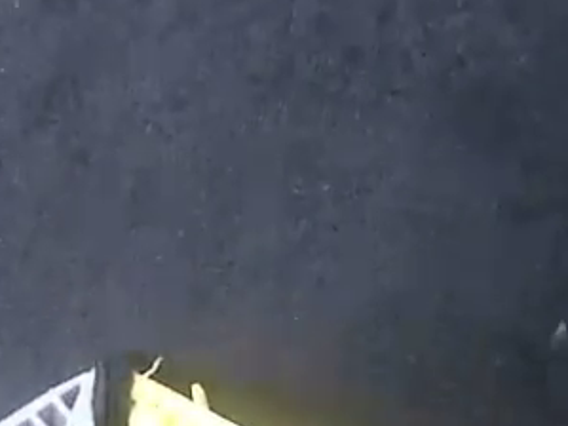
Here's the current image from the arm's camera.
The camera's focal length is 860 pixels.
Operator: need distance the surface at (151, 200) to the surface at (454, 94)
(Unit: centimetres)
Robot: ~5.0 centimetres
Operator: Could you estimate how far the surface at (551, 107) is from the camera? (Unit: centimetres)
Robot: I'd estimate 14.1 centimetres.
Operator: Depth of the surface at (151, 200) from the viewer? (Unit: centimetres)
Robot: Roughly 13.2 centimetres from the viewpoint.
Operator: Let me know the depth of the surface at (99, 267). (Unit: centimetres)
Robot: The camera is 13.0 centimetres from the surface at (99, 267).
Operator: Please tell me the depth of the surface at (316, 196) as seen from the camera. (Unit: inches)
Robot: I'd say 5.3 inches.
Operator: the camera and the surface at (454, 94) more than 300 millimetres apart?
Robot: no
